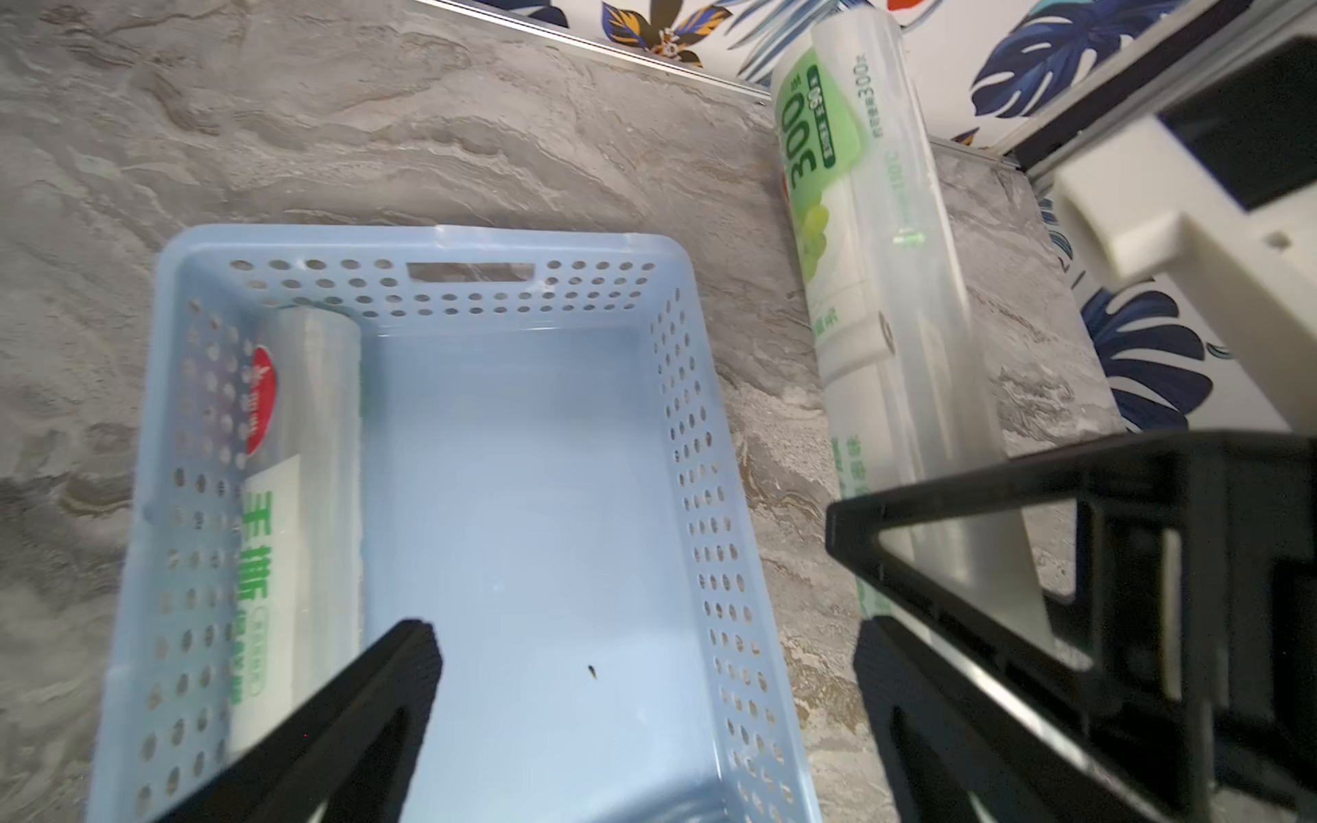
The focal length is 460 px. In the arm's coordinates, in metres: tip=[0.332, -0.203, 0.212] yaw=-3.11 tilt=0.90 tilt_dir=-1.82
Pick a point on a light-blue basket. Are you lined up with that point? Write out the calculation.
Light-blue basket: pixel (560, 535)
Going straight down, the gripper lands at: (537, 609)
Offset right in the image ≈ 0.010 m
Offset up in the image ≈ 0.039 m
Image right, in the arm's axes = (cos(yaw), sin(yaw)) = (cos(-3.11), sin(-3.11)) = (-1.000, -0.032)
Image up, in the arm's axes = (-sin(yaw), cos(yaw)) = (0.032, -1.000)
Move = offset right * image right + offset up * image up = 0.010 * (-1.000, -0.032) + 0.039 * (0.032, -1.000) = (-0.009, -0.039) m
New position = tip + move = (0.332, -0.203) + (-0.009, -0.039) = (0.323, -0.242) m
Length of the move = sqrt((-0.009)^2 + (-0.039)^2) = 0.040 m
Lined up (within 0.02 m)? 0.040 >= 0.02, so no
